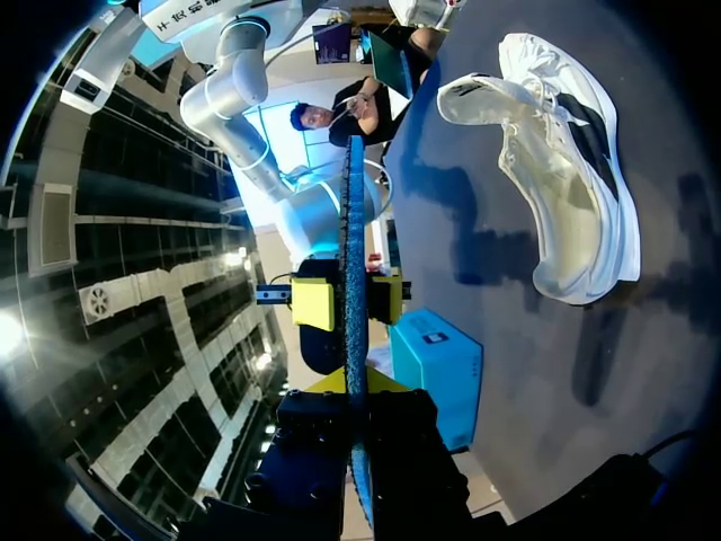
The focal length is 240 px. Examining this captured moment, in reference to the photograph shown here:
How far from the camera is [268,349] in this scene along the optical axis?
5872mm

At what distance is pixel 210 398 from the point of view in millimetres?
3543

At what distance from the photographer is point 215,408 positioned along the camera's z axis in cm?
359.2

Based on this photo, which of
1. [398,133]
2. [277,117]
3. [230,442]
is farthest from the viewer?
[230,442]

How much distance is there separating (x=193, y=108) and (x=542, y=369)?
0.753 meters

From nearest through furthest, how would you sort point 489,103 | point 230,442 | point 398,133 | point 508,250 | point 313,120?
point 489,103 → point 508,250 → point 398,133 → point 313,120 → point 230,442

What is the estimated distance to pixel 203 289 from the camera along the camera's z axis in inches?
161.21

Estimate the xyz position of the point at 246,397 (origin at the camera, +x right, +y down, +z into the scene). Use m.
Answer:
(-2.648, 2.863, 4.646)

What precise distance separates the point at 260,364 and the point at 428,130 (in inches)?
251.94

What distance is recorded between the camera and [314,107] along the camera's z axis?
1.242 metres

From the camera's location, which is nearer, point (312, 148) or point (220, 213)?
point (312, 148)

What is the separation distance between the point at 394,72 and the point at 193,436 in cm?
530.0

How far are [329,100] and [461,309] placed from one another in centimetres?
235.7

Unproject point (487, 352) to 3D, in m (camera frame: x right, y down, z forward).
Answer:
(0.261, 0.155, 0.416)

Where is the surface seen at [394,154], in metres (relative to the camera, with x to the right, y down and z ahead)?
(0.144, -0.478, 0.850)

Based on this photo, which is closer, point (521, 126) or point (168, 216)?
point (521, 126)

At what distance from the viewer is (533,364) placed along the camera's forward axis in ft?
0.896

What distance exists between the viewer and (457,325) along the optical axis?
0.554 metres

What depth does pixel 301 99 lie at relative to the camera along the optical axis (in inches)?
74.53

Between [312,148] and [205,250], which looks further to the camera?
[205,250]

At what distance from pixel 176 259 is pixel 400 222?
169.50 inches

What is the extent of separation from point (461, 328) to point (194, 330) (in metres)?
4.682

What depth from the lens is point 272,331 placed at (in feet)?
19.162
